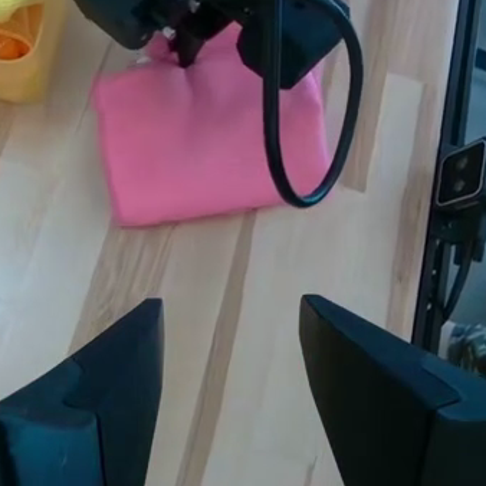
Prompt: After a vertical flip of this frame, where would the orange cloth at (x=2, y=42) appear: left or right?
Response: left

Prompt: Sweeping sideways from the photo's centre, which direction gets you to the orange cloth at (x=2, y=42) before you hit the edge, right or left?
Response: left

